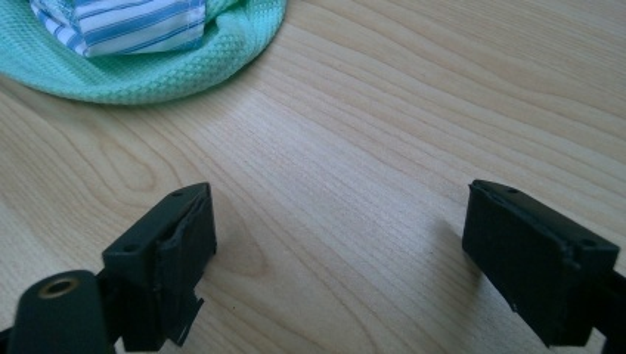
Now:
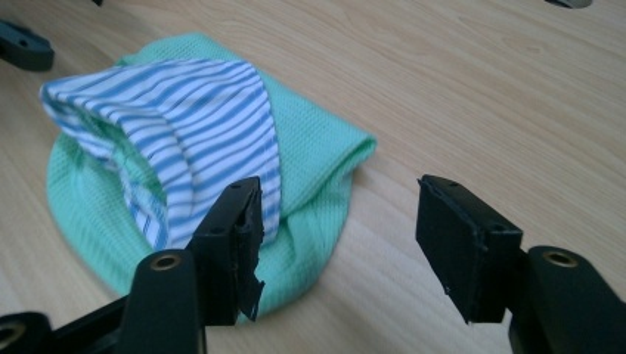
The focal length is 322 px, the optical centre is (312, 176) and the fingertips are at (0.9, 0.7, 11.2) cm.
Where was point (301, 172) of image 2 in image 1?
out of view
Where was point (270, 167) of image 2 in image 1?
out of view
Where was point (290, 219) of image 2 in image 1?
[218, 17]
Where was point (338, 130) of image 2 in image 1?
out of view
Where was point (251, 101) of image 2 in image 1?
out of view
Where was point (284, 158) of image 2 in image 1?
out of view
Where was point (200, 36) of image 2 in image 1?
out of view
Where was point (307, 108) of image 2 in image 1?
out of view
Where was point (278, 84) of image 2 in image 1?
out of view
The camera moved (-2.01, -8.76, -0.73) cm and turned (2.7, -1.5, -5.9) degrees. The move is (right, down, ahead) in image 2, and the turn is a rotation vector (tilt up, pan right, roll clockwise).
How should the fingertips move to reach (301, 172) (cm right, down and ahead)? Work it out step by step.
Match in image 1: out of view, so can't triangulate
Estimated depth ≈ 15.9 cm
Right of the camera = (x - centre x) * depth / focal length = (301 - 312) * 15.9 / 322 = -0.5 cm
Down from the camera = (y - centre y) * depth / focal length = (172 - 176) * 15.9 / 322 = -0.2 cm
Offset = (right, down, depth) - fingertips = (-0.5, -0.2, 15.9) - (0.9, 0.7, 11.2) = (-1.4, -0.9, 4.7) cm
Between the fingers? no
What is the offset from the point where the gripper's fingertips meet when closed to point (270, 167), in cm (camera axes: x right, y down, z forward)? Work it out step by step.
Match in image 1: out of view, so can't triangulate
Estimated depth ≈ 15.6 cm
Right of the camera = (x - centre x) * depth / focal length = (270 - 312) * 15.6 / 322 = -2.0 cm
Down from the camera = (y - centre y) * depth / focal length = (167 - 176) * 15.6 / 322 = -0.4 cm
Offset = (right, down, depth) - fingertips = (-2.0, -0.4, 15.6) - (0.9, 0.7, 11.2) = (-2.9, -1.1, 4.4) cm
Between the fingers? no
